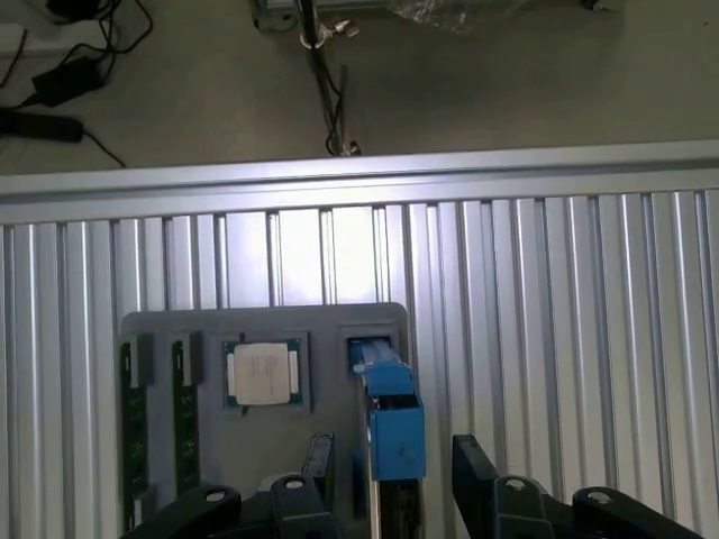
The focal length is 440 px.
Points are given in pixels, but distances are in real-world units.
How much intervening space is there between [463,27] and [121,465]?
3.876 ft

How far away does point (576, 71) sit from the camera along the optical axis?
1185mm

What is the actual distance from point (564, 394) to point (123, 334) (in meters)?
0.31

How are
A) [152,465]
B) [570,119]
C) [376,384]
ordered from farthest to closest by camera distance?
[570,119] → [152,465] → [376,384]

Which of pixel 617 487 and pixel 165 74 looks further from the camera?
pixel 165 74

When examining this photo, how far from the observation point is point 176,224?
327 mm

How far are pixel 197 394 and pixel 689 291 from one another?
1.204 ft

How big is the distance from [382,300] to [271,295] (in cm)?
8.2

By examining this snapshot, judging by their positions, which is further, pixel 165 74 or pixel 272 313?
pixel 165 74

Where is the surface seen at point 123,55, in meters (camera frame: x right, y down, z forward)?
(-0.646, -0.601, 1.199)

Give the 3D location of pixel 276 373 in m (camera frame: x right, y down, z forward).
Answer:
(-0.055, 0.067, 0.300)

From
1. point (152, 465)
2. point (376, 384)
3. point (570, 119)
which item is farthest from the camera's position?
point (570, 119)

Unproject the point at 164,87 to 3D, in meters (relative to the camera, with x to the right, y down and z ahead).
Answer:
(-0.529, -0.511, 1.194)

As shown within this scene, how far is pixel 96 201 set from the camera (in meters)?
0.33

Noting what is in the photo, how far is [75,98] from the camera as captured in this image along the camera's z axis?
1.19 m

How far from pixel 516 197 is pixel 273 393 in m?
0.23

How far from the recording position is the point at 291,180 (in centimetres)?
32.9

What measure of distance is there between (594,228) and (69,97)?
135.4 centimetres

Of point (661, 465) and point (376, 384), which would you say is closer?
point (376, 384)

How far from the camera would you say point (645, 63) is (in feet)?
3.89

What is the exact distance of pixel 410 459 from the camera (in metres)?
0.16

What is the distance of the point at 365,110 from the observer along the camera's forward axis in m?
1.17

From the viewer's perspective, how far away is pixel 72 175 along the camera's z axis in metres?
0.33
